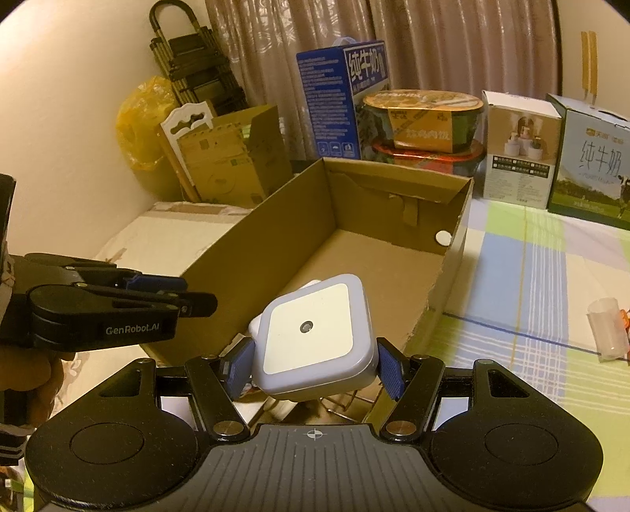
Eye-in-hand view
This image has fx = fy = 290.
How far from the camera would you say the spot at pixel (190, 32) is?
In this image, the depth of the spot at pixel (190, 32) is roughly 126.3 cm.
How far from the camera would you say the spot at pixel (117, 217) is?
In this image, the depth of the spot at pixel (117, 217) is roughly 131.6 cm.
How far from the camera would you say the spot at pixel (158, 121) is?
In this image, the depth of the spot at pixel (158, 121) is roughly 111.2 cm.
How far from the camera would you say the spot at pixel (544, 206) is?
In this image, the depth of the spot at pixel (544, 206) is roughly 40.7 cm.
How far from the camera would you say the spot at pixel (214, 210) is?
In this image, the depth of the spot at pixel (214, 210) is roughly 122.1 cm.
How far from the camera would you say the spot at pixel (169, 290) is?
In this image, the depth of the spot at pixel (169, 290) is roughly 20.4 cm.
